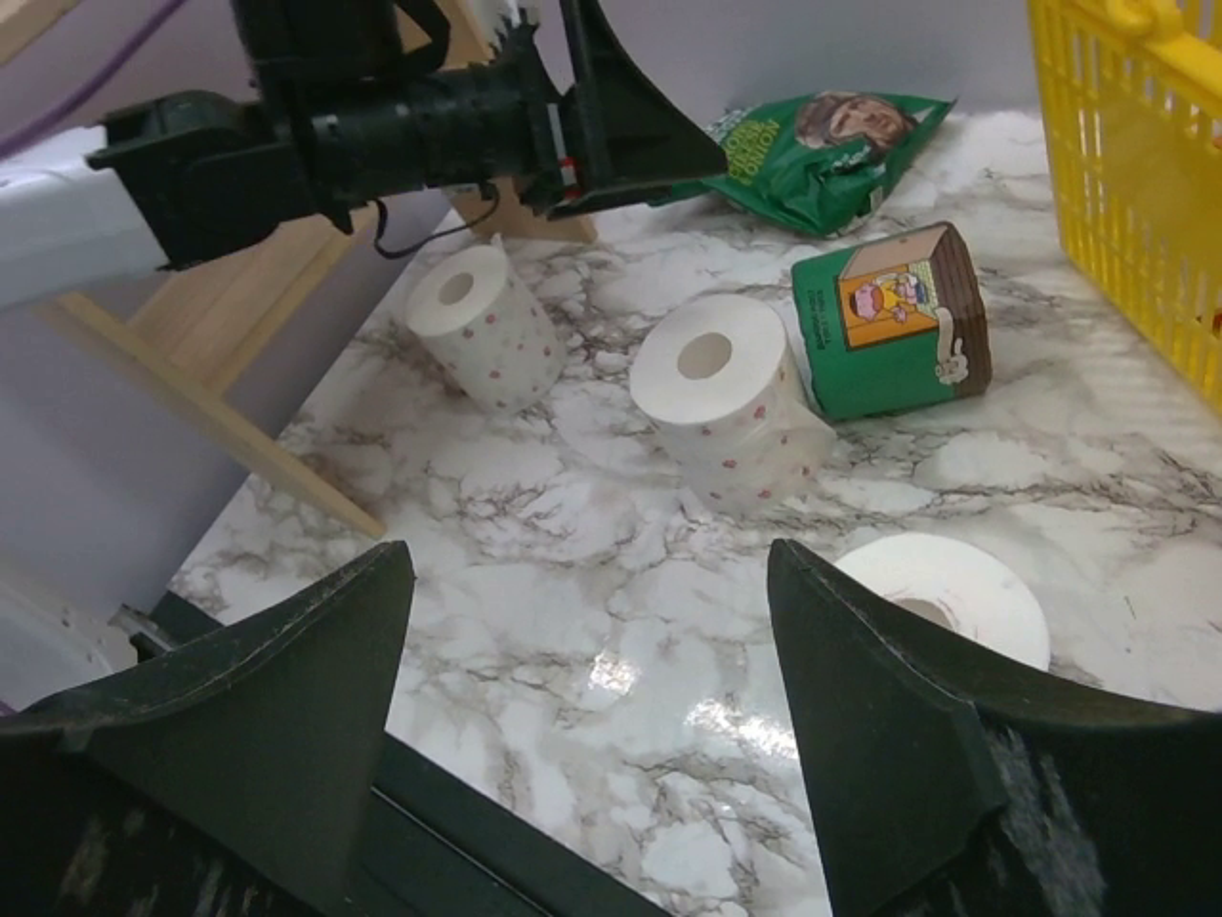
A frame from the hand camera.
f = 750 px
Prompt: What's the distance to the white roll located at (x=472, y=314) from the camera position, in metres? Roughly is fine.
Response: 0.63 m

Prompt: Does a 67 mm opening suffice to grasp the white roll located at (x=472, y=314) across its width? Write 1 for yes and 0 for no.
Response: 0

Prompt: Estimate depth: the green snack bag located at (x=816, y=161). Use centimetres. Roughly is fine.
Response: 66 cm

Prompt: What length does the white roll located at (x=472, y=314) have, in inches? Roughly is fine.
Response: 6 in

